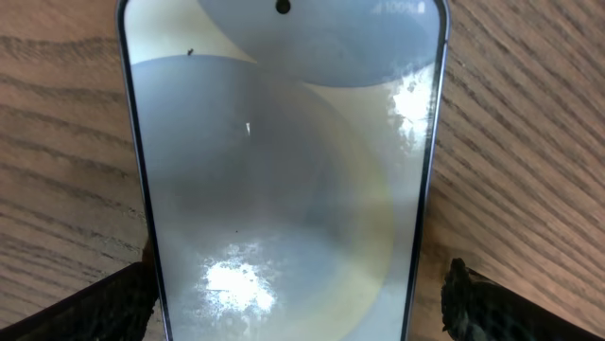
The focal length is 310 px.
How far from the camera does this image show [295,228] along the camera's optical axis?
91 millimetres

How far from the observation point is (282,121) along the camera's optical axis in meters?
0.08

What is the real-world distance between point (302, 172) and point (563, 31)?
0.08 m

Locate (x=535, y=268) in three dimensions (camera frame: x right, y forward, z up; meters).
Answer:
(0.080, 0.104, -0.033)

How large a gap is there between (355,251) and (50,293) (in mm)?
102

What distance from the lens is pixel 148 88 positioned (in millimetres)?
77

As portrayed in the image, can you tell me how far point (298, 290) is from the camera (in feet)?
0.32

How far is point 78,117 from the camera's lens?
0.09 metres

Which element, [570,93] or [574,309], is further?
[574,309]

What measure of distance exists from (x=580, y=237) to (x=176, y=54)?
136 millimetres

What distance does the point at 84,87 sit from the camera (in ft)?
0.27

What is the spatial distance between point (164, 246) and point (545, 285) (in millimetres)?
129

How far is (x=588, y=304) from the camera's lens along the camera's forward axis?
0.359ft

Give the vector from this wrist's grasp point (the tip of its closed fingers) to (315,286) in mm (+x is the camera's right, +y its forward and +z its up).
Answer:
(5, 2, -3)

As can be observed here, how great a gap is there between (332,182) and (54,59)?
8.1 cm

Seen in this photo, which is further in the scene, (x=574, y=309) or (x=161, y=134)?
(x=574, y=309)

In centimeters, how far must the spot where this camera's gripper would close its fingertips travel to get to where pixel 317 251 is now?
1.1

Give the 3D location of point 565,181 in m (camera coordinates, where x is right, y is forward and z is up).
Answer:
(0.082, 0.095, -0.003)

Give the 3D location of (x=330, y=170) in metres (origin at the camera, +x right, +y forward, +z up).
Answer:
(0.008, 0.087, 0.000)

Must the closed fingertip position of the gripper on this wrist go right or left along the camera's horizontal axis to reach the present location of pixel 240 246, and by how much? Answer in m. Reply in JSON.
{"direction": "left", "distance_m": 0.018}

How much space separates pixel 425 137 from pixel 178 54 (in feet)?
0.23

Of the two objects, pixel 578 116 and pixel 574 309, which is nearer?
pixel 578 116

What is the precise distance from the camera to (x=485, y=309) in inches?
3.02

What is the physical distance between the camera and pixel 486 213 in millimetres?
98

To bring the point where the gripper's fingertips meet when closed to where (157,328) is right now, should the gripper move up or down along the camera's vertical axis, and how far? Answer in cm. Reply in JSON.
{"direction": "down", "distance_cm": 2.1}
